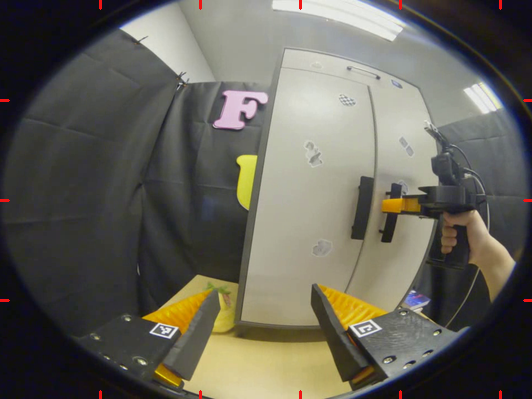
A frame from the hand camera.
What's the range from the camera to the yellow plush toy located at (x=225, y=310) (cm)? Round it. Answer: 44
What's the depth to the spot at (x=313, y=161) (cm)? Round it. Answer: 36
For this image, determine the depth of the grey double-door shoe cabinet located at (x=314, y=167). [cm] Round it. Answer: 36
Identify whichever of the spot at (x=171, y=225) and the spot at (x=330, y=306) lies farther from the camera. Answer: spot at (x=171, y=225)
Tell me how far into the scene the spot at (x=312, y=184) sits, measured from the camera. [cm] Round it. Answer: 36
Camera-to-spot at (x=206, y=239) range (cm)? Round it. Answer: 83
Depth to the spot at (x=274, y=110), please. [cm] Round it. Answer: 36
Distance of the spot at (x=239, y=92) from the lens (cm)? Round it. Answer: 87
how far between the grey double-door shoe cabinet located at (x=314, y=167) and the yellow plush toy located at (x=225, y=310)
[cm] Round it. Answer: 53
